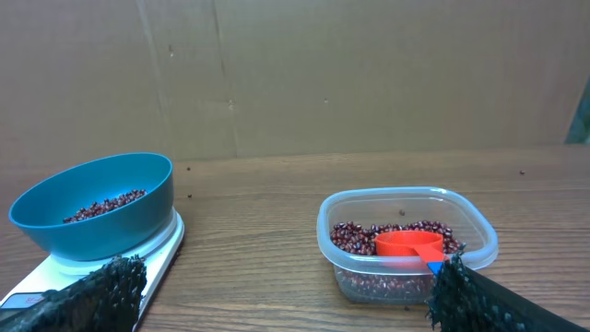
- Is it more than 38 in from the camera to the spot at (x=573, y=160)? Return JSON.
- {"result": false}
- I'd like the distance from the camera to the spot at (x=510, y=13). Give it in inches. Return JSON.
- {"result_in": 19.7}
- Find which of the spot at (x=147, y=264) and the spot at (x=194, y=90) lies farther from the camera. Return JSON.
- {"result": "spot at (x=194, y=90)"}
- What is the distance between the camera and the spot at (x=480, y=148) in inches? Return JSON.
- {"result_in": 23.3}
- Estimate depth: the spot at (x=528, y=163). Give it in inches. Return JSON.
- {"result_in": 20.5}
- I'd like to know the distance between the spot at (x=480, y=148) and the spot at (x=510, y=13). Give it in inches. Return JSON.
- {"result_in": 9.5}
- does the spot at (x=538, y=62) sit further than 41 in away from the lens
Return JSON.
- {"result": false}
